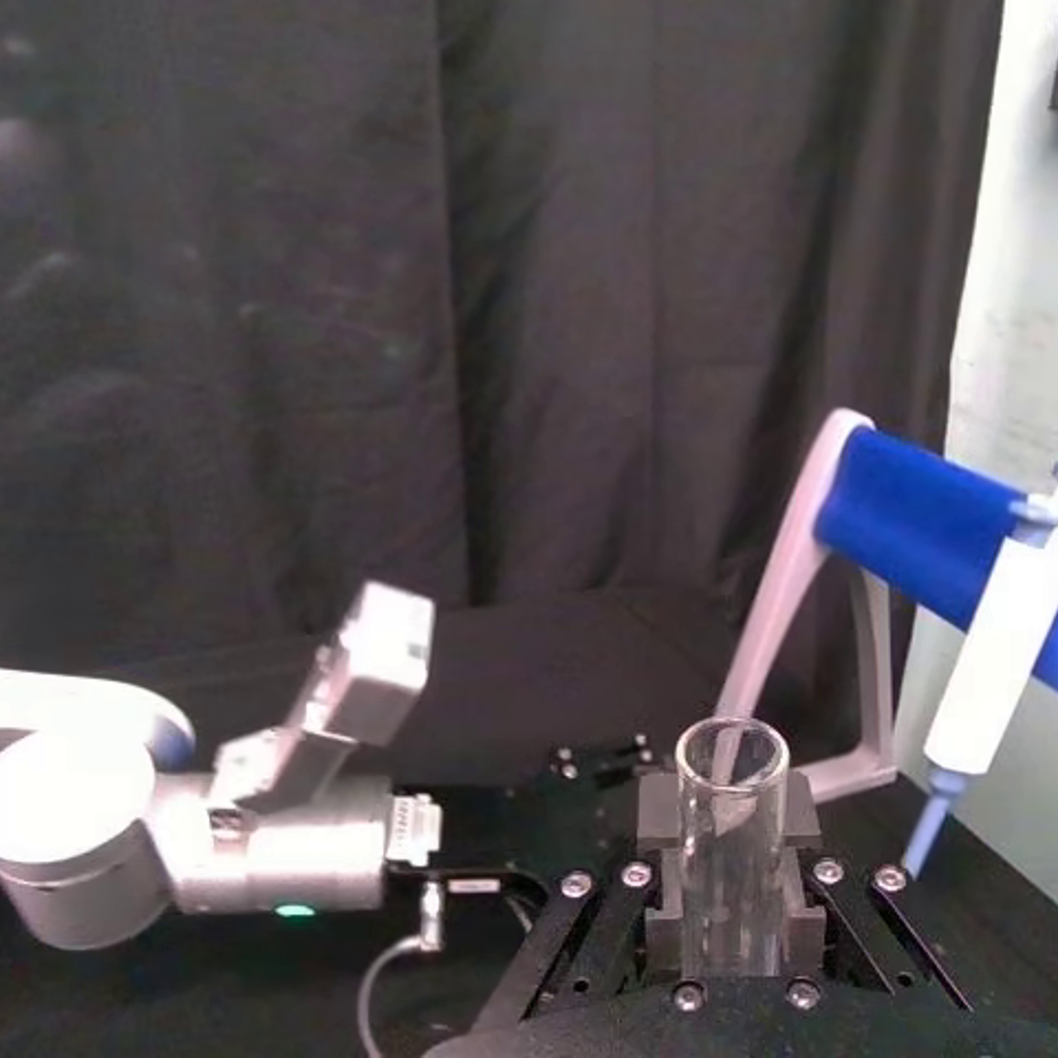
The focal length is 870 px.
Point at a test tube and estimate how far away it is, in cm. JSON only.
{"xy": [735, 761], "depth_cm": 14.5}
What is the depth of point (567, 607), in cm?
84.1
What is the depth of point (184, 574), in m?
0.70
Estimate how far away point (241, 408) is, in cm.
66.8
